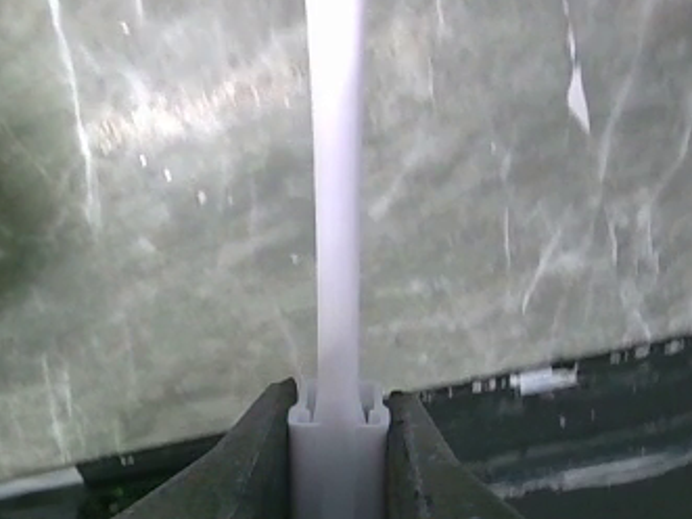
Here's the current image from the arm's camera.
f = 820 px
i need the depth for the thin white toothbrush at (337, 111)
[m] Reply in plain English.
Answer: The thin white toothbrush at (337, 111) is at a depth of 0.109 meters.
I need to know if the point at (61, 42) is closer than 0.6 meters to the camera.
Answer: Yes.
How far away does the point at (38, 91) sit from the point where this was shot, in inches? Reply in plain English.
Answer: The depth of the point at (38, 91) is 12.3 inches.
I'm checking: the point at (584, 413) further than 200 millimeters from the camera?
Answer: Yes.
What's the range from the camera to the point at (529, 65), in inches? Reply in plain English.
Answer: The camera is separated from the point at (529, 65) by 11.5 inches.
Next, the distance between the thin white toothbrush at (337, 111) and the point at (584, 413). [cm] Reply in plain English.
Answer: Between the thin white toothbrush at (337, 111) and the point at (584, 413), the distance is 29.6 centimeters.
